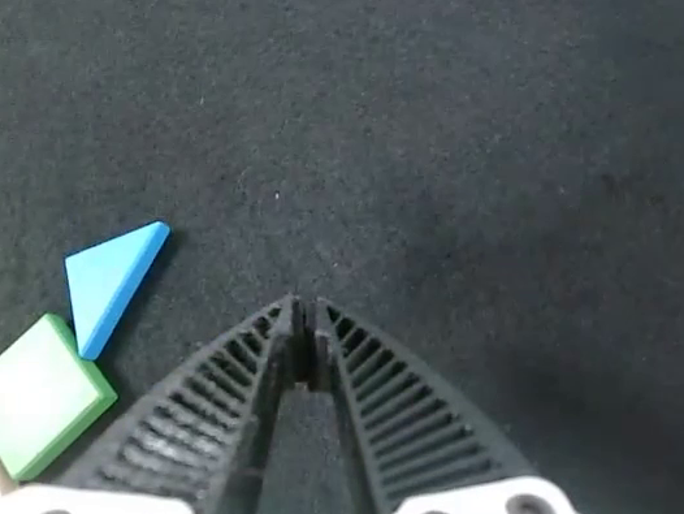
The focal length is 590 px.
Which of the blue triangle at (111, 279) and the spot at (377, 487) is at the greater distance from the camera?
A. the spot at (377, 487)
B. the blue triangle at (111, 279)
B
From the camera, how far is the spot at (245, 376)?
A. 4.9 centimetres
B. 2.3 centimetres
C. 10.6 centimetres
C
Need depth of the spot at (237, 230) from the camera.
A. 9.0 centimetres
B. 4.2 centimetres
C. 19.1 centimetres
C
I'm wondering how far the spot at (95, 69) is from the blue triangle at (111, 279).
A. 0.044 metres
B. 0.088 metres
B
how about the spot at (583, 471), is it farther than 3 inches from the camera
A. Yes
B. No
A
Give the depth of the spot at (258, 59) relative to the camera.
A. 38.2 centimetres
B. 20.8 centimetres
B
